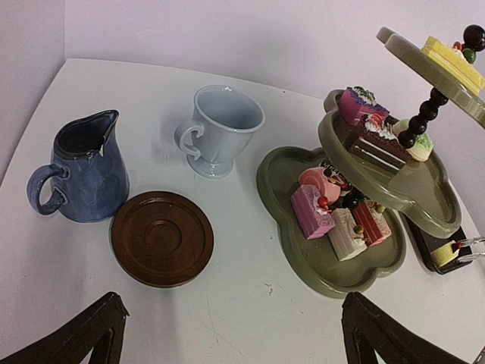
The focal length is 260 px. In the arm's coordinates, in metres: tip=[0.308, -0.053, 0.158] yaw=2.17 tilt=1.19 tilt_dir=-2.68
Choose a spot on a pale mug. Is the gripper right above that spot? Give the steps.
Pale mug: at (211, 147)
Spot straight below the gripper: (179, 340)
Gap right in the picture ≈ 0.005 m
Gap up in the picture ≈ 0.201 m
Picture right, in the arm's axes = (cos(yaw), sin(yaw)) = (cos(2.17), sin(2.17)) = (-0.564, 0.826)
Picture up, in the arm's axes = (-sin(yaw), cos(yaw)) = (-0.826, -0.564)
Move = gap right × picture right + gap up × picture up = 0.005 × (-0.564, 0.826) + 0.201 × (-0.826, -0.564) = (-0.169, -0.109) m
New position = tip + move = (0.308, -0.053) + (-0.169, -0.109) = (0.139, -0.162) m
Distance to move = √((-0.169)² + (-0.109)²) = 0.201 m
Lined up (within 0.02 m)? 0.201 ≥ 0.02, so no
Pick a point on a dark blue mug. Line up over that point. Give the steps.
Dark blue mug: at (86, 171)
Spot straight below the gripper: (179, 340)
Gap right in the picture ≈ -0.112 m
Gap up in the picture ≈ 0.119 m
Picture right, in the arm's axes = (cos(yaw), sin(yaw)) = (cos(2.17), sin(2.17)) = (-0.564, 0.826)
Picture up, in the arm's axes = (-sin(yaw), cos(yaw)) = (-0.826, -0.564)
Move = gap right × picture right + gap up × picture up = -0.112 × (-0.564, 0.826) + 0.119 × (-0.826, -0.564) = (-0.035, -0.160) m
New position = tip + move = (0.308, -0.053) + (-0.035, -0.160) = (0.273, -0.213) m
Distance to move = √((-0.035)² + (-0.160)²) = 0.164 m
Lined up before the move (within 0.02 m)? 0.164 ≥ 0.02, so no
